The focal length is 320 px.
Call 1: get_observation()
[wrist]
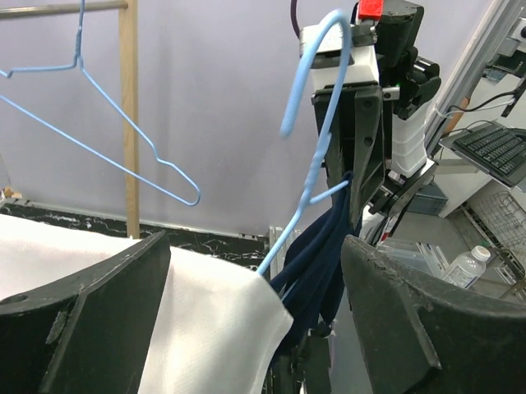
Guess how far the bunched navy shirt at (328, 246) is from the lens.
roughly 28.0 cm

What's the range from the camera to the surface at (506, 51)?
roughly 63.3 cm

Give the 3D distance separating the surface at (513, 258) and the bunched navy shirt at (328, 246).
roughly 255.5 cm

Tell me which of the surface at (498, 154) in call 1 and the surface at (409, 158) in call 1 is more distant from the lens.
the surface at (498, 154) in call 1

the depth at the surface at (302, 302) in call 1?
roughly 28.2 cm

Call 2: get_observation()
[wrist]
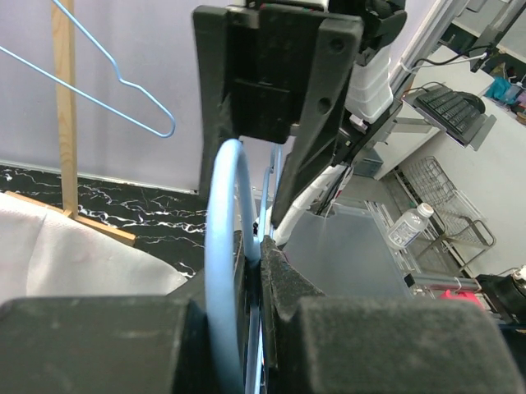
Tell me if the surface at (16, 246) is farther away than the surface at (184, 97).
no

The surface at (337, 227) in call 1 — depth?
roughly 28.4 cm

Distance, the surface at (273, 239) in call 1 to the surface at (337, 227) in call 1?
roughly 66.0 cm

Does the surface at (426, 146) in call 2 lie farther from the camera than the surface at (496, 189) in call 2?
yes

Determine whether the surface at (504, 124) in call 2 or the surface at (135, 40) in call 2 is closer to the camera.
the surface at (135, 40) in call 2

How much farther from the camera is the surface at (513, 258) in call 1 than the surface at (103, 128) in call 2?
143.6 cm

